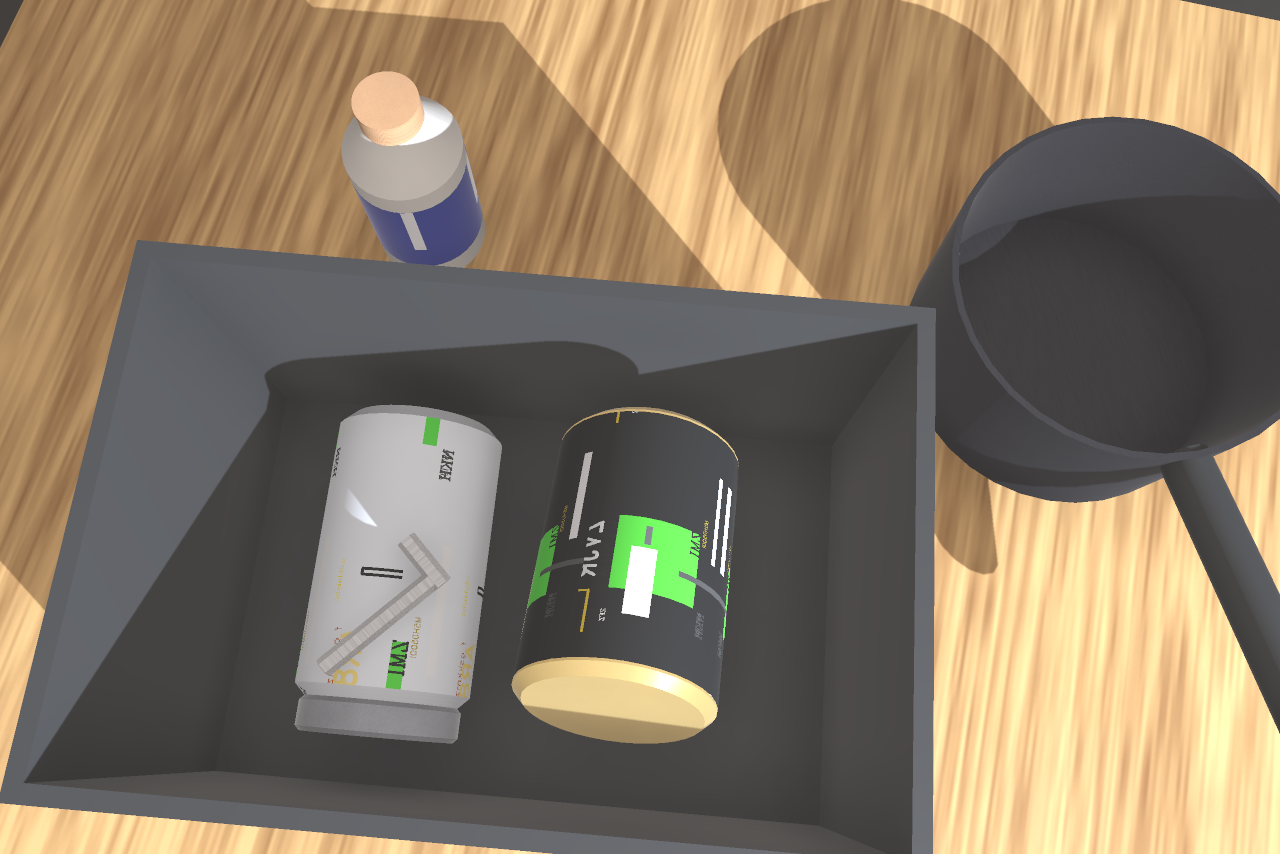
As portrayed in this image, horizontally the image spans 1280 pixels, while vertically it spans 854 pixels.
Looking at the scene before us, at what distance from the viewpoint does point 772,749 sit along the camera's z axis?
50.6 cm

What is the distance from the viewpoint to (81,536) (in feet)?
1.191

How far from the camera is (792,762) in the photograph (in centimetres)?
50.5

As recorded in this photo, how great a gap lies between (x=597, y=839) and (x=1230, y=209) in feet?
1.401

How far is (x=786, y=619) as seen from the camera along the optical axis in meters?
0.524

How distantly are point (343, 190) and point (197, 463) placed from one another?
0.207m

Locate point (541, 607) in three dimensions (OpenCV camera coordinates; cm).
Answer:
(-3.5, 6.4, 37.1)

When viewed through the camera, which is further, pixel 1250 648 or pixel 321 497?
pixel 321 497

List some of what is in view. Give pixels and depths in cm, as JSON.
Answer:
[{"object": "pot", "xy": [1119, 336], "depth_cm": 57.0}, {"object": "can", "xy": [631, 580], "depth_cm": 36.3}]

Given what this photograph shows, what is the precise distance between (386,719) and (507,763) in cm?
8.6

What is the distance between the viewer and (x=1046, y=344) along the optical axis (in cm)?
56.8

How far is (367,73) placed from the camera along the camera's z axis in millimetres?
615

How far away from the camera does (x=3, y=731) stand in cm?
50.6

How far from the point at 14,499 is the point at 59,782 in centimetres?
23.7

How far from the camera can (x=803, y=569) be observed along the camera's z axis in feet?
1.745

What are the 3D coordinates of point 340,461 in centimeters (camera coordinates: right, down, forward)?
(-13.6, 1.6, 47.9)

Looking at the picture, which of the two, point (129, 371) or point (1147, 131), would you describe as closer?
point (129, 371)

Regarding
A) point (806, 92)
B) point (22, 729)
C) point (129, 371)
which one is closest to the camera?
point (22, 729)
